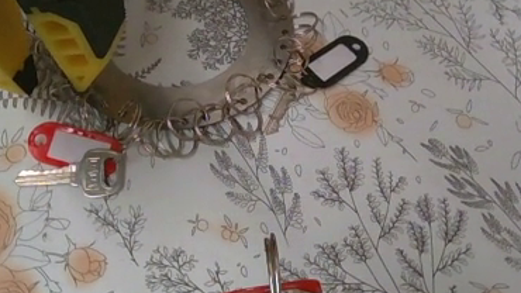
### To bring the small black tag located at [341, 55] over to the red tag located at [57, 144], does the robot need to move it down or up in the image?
Down

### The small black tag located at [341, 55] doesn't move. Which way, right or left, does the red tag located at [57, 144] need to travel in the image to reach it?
Right

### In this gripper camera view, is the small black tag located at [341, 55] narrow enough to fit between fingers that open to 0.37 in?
No

